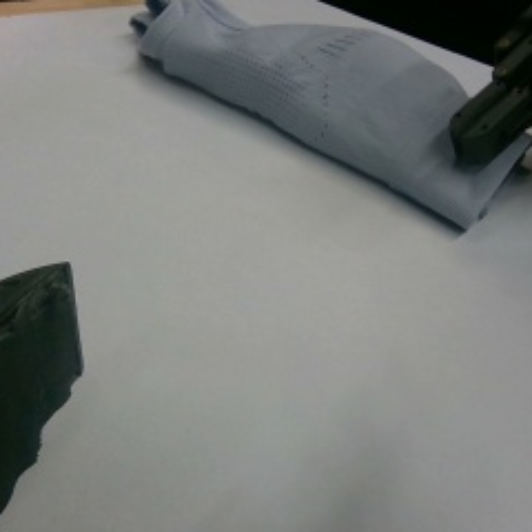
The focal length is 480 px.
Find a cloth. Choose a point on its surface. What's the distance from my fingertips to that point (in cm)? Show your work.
Where the fingertips would meet: pixel (311, 298), depth ~ 11.4 cm
Cloth: pixel (333, 83), depth ~ 29.9 cm
Forward = object depth - fingertip depth = 29.9 - 11.4 = 18.5 cm
Right of the fingertips ~ 3.0 cm
Down from the fingertips ~ -12.2 cm
Total distance = sqrt(forward**2 + right**2 + down**2) = sqrt(18.5**2 + 3.0**2 + (-12.2)**2) = 22.4 cm
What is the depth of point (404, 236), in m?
0.262
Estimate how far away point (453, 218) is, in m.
0.273
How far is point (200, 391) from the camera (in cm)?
16.7
